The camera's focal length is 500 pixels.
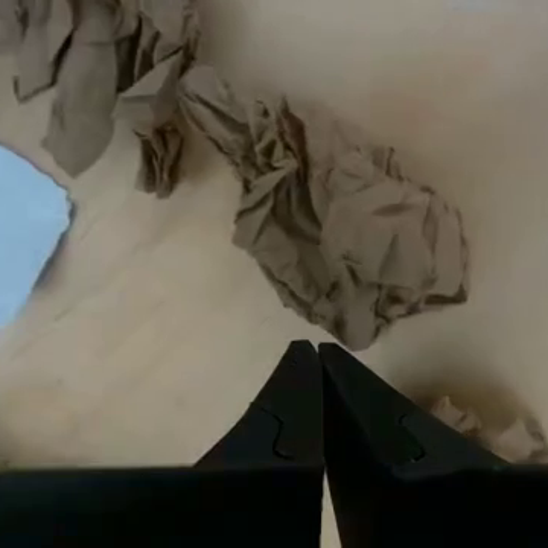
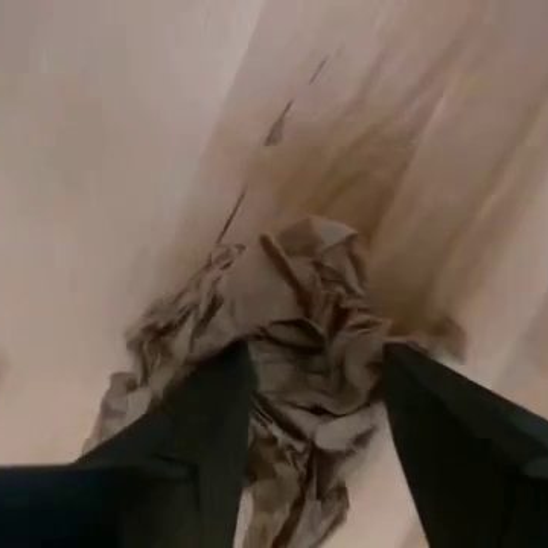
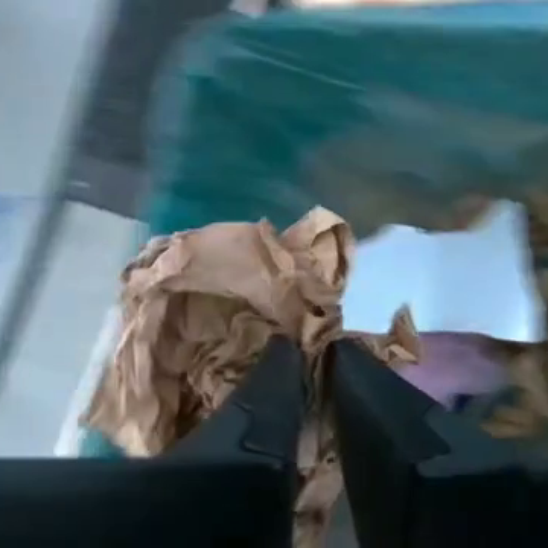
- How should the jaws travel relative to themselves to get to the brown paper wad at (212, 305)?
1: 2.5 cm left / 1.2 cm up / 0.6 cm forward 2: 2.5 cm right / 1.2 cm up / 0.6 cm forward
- 1
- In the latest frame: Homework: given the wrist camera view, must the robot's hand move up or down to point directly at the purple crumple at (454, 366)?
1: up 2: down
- 2
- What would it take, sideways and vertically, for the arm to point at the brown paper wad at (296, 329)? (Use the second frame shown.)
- 0.6 cm left / 0.7 cm up
